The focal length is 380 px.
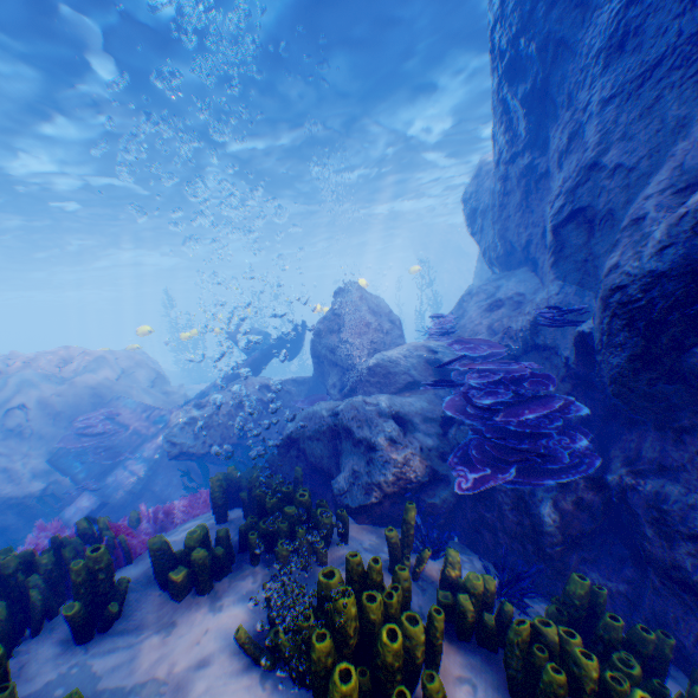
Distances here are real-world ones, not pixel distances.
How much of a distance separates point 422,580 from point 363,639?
4.62 ft

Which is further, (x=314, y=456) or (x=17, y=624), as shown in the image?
(x=314, y=456)

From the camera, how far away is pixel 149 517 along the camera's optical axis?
6.50m

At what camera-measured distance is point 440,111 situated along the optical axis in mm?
17012

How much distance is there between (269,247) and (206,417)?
35.1m

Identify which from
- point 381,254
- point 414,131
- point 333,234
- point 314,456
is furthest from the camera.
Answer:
point 381,254

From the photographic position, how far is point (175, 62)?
38.5 ft

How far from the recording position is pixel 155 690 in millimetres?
2865

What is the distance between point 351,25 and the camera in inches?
442

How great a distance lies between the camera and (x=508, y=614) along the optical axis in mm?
3124

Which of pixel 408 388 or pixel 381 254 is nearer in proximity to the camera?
pixel 408 388

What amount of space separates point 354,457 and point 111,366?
1218 centimetres

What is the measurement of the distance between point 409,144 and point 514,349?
16691 mm

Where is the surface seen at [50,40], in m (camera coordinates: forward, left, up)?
(10.28, 8.26, 8.51)

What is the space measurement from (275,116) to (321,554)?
662 inches

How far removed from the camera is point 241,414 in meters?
10.2

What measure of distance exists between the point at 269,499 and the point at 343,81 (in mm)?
14982

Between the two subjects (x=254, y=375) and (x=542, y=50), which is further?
(x=254, y=375)

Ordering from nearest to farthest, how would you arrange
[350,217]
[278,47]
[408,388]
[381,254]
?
[408,388] → [278,47] → [350,217] → [381,254]

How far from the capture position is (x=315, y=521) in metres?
4.10

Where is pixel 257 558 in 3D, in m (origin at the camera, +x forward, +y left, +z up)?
(3.93, 0.95, -2.18)

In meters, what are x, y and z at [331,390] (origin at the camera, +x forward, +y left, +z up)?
(10.44, 0.48, -1.17)

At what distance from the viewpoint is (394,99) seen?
15.5 metres
